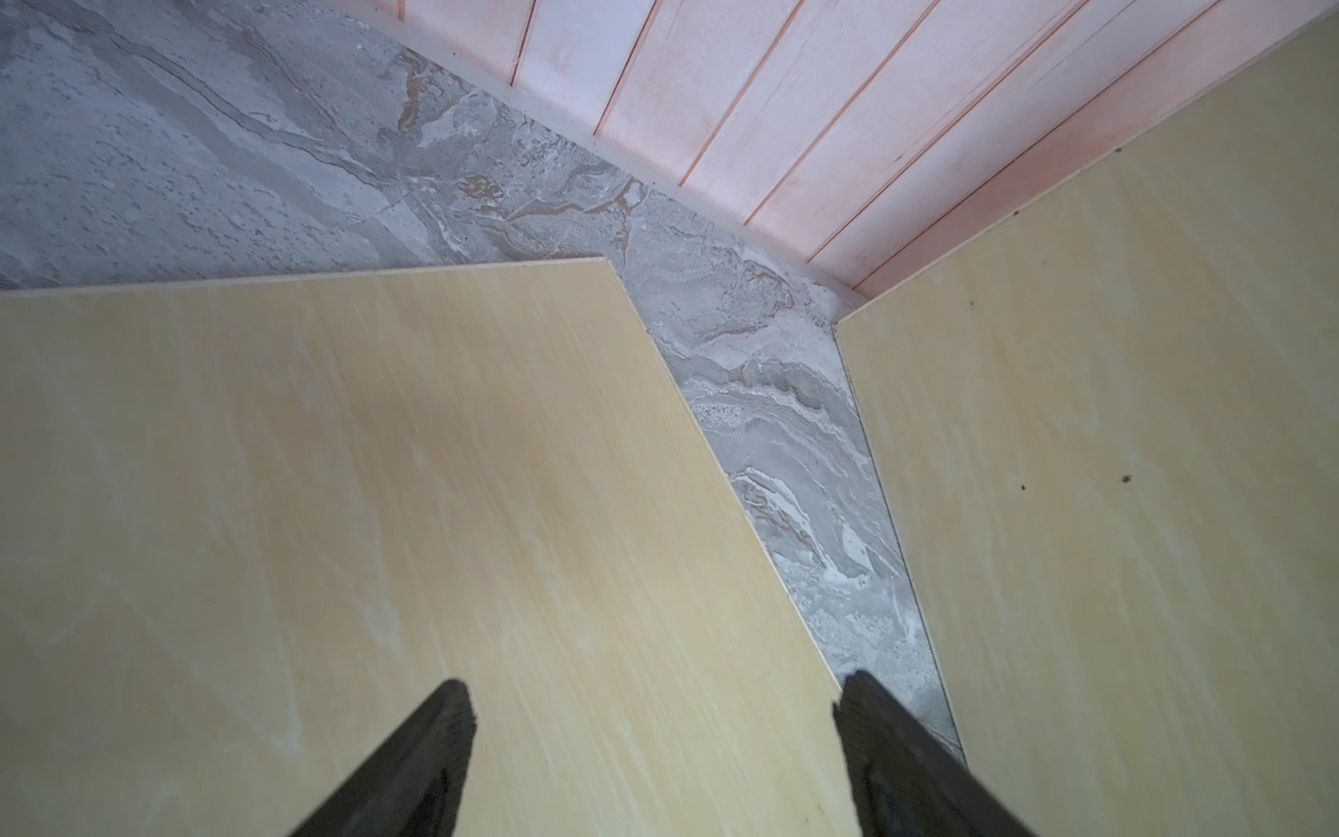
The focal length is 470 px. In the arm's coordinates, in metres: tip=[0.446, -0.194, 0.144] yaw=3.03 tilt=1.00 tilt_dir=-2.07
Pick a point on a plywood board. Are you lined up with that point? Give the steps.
Plywood board: pixel (346, 489)
Spot straight below the gripper: (506, 675)
Offset right in the image ≈ -0.071 m
Offset up in the image ≈ 0.064 m
Image right, in the arm's axes = (cos(yaw), sin(yaw)) = (cos(3.03), sin(3.03)) = (-0.994, 0.111)
Image up, in the arm's axes = (-sin(yaw), cos(yaw)) = (-0.111, -0.994)
Move = offset right × image right + offset up × image up = -0.071 × (-0.994, 0.111) + 0.064 × (-0.111, -0.994) = (0.063, -0.071) m
Goal = tip + move = (0.446, -0.194) + (0.063, -0.071) = (0.509, -0.265) m
Length of the move = √(0.063² + (-0.071)²) = 0.095 m
Lined up (within 0.02 m)? 0.095 ≥ 0.02, so no
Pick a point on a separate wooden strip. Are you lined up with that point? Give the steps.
Separate wooden strip: pixel (1113, 33)
Spot straight below the gripper: (506, 675)
Offset right in the image ≈ 0.270 m
Offset up in the image ≈ 0.326 m
Image right, in the arm's axes = (cos(yaw), sin(yaw)) = (cos(3.03), sin(3.03)) = (-0.994, 0.111)
Image up, in the arm's axes = (-sin(yaw), cos(yaw)) = (-0.111, -0.994)
Move = offset right × image right + offset up × image up = 0.270 × (-0.994, 0.111) + 0.326 × (-0.111, -0.994) = (-0.305, -0.294) m
Goal = tip + move = (0.446, -0.194) + (-0.305, -0.294) = (0.141, -0.488) m
Length of the move = √((-0.305)² + (-0.294)²) = 0.424 m
Lined up (within 0.02 m)? 0.424 ≥ 0.02, so no
